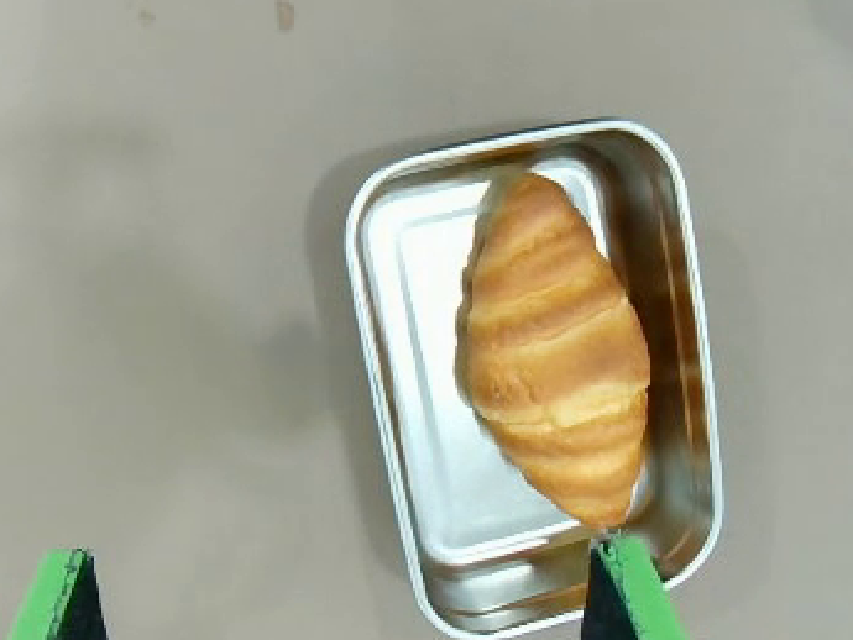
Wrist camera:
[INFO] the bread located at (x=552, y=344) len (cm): 12
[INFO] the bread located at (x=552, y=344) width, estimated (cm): 7
